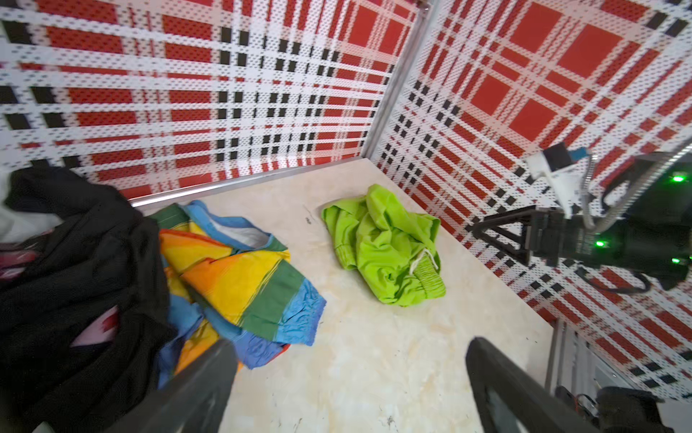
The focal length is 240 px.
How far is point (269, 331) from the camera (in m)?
0.331
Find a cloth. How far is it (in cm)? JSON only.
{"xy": [383, 238], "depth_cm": 47.9}
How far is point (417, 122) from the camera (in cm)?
76.0
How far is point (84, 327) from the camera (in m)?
0.224
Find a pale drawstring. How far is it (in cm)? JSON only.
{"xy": [426, 251], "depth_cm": 53.9}
